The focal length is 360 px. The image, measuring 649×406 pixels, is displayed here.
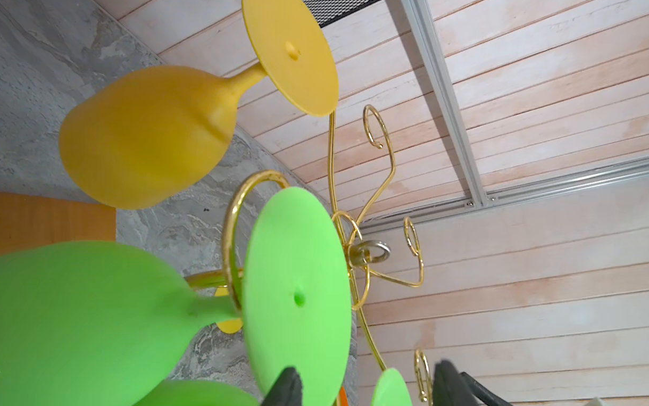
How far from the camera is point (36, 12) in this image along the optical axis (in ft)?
1.351

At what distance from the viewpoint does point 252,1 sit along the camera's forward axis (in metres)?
0.172

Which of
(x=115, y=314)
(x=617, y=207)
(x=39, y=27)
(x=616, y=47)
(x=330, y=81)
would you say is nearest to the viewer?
(x=115, y=314)

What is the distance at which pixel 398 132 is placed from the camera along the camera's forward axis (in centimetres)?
72.9

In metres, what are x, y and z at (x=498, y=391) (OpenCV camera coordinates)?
(0.392, 0.394, 0.788)

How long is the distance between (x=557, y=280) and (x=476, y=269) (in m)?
0.185

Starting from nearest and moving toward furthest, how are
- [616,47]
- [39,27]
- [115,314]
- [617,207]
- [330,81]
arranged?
[115,314] < [330,81] < [39,27] < [616,47] < [617,207]

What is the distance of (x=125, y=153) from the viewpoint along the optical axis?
0.226 metres

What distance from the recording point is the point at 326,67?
213mm

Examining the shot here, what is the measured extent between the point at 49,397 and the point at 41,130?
336 millimetres

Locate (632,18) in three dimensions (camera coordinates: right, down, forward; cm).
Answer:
(47.9, -26.8, 48.3)

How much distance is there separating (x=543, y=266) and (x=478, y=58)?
52.3 centimetres

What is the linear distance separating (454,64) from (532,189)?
1.510 feet

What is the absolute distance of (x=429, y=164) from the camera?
82.5 centimetres

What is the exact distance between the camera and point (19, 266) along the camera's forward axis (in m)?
0.162

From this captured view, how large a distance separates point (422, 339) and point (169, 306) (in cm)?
85.3

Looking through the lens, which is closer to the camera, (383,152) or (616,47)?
(616,47)

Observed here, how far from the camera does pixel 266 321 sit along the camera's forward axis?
11.2 cm

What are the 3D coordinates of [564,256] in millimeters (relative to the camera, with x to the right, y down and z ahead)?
(572, 119, 795)

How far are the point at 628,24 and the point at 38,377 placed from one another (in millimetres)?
747

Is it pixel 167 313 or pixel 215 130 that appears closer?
pixel 167 313

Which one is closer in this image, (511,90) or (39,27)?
(39,27)

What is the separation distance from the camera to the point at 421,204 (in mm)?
982
